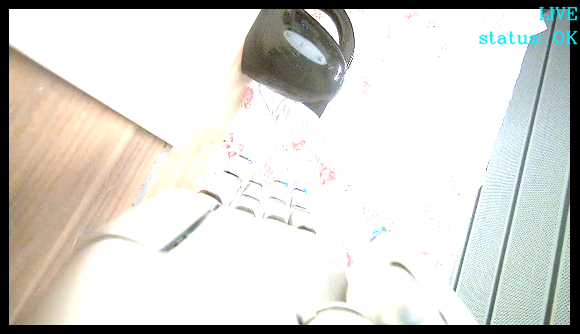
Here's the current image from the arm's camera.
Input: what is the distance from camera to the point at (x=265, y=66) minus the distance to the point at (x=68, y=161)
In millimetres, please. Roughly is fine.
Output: 259 mm farther.
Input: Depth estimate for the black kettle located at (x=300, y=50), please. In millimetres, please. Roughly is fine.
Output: That's 367 mm.
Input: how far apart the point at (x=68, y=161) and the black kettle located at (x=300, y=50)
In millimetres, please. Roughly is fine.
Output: It's about 353 mm.
